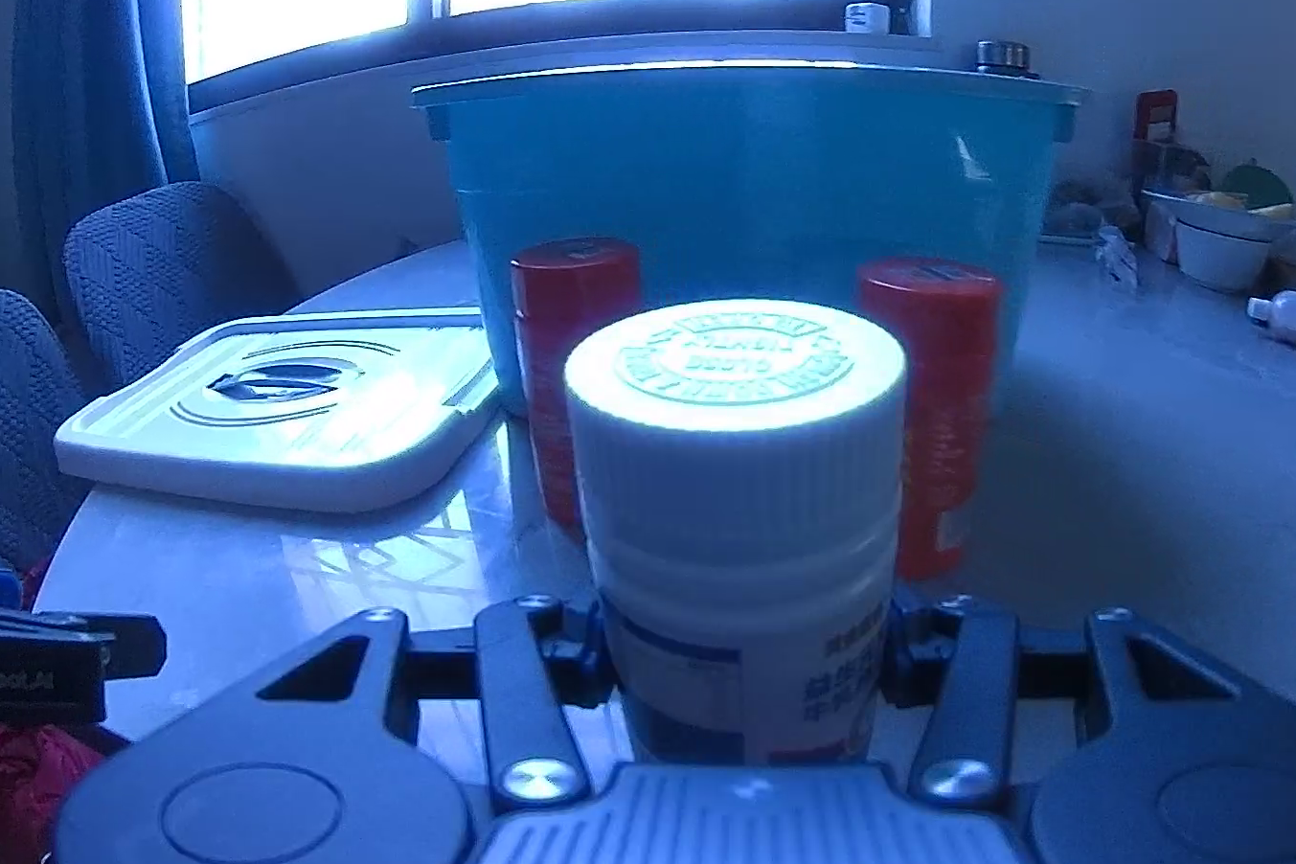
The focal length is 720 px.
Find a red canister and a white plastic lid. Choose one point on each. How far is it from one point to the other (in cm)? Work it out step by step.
Red canister: pixel (936, 308), depth ≈ 20.3 cm
White plastic lid: pixel (738, 429), depth ≈ 7.0 cm
Gap in the image plane ≈ 6.2 cm
Depth gap = 20.3 - 7.0 = 13.3 cm
Distance = √(gap in the image plane² + depth gap²) = √(6.2² + 13.3²) = 14.7 cm
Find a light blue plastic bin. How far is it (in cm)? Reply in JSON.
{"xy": [765, 179], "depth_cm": 28.2}
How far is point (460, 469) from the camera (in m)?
0.313
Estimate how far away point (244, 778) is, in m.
0.046
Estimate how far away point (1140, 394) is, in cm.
38.9
